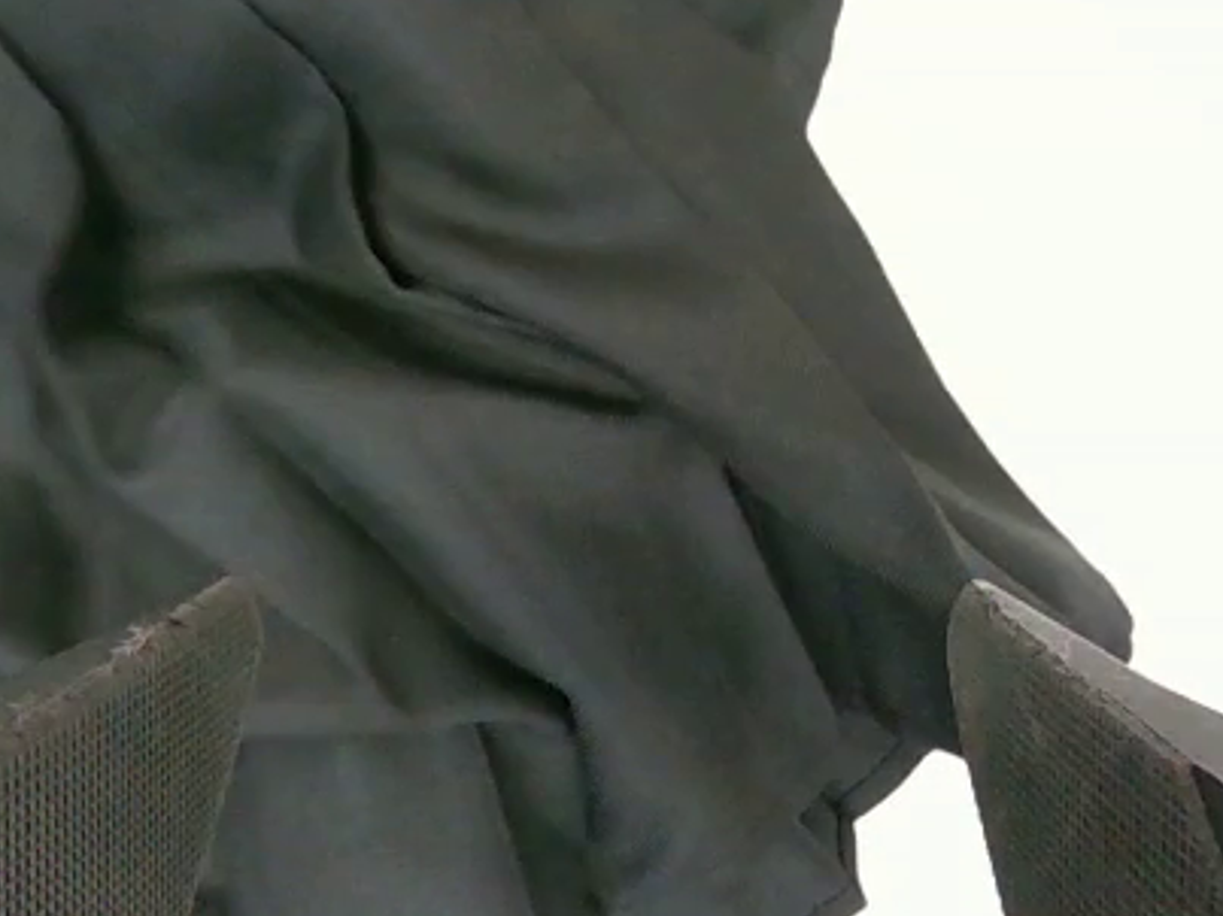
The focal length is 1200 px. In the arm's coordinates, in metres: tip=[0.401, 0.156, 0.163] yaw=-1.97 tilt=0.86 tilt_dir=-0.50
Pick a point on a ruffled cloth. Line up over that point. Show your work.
Ruffled cloth: at (210, 159)
Going straight down, the gripper lands at: (567, 546)
Error right in the picture: about -0.073 m
Error up in the picture: about 0.079 m
Picture right, in the arm's axes = (cos(yaw), sin(yaw)) = (cos(-1.97), sin(-1.97)) = (-0.389, -0.921)
Picture up, in the arm's axes = (-sin(yaw), cos(yaw)) = (0.921, -0.389)
Move = error right * picture right + error up * picture up = -0.073 * (-0.389, -0.921) + 0.079 * (0.921, -0.389) = (0.101, 0.037) m
Target = tip + move = (0.401, 0.156) + (0.101, 0.037) = (0.502, 0.193) m
Distance to move = sqrt(0.101^2 + 0.037^2) = 0.108 m
Lined up before the move (within 0.02 m)? 0.108 >= 0.02, so no
